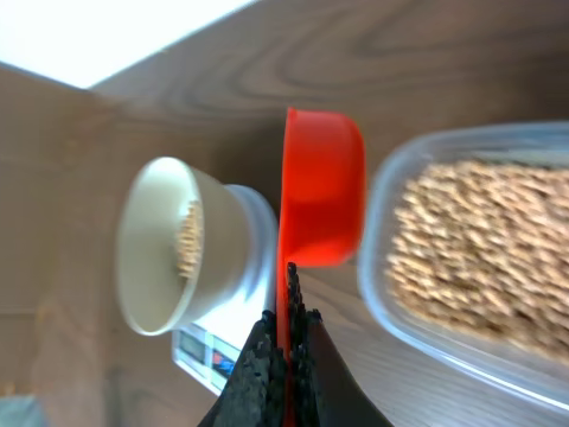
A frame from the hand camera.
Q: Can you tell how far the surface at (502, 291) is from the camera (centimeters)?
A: around 20.0 centimeters
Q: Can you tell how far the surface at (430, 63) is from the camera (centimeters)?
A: around 29.7 centimeters
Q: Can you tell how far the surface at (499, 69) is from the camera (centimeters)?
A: around 26.0 centimeters
